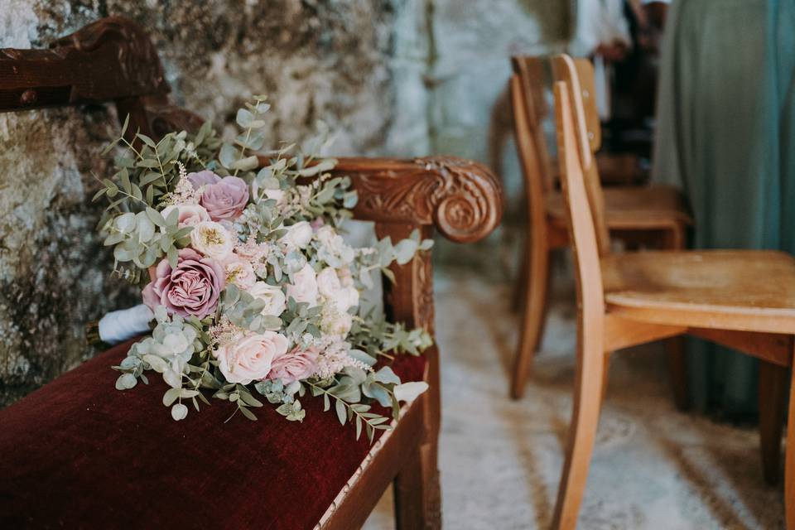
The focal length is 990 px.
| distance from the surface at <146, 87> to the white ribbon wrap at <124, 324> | 0.38 m |
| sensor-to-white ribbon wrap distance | 1.38 m |
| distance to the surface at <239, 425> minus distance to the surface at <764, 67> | -0.64 m |
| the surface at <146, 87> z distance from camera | 1.52 m |
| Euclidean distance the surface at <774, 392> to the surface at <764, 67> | 0.61 m |
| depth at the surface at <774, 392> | 1.75 m |
